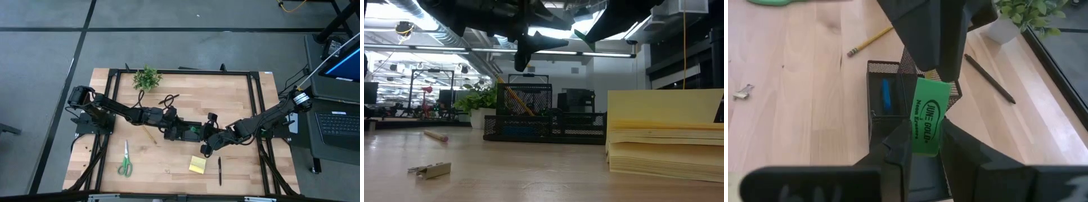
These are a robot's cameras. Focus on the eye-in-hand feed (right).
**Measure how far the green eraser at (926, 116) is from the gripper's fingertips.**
Close to 0.6 inches.

